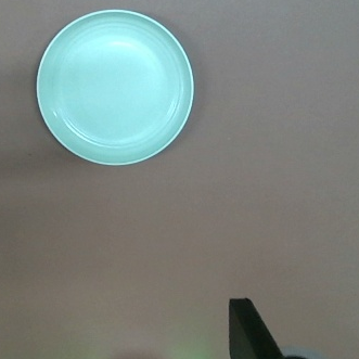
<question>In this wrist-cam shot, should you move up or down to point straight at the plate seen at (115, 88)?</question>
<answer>Go up to aim at the plate seen at (115, 88).</answer>
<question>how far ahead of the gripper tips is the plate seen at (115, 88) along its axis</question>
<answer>Roughly 40.4 cm ahead of the tips.</answer>
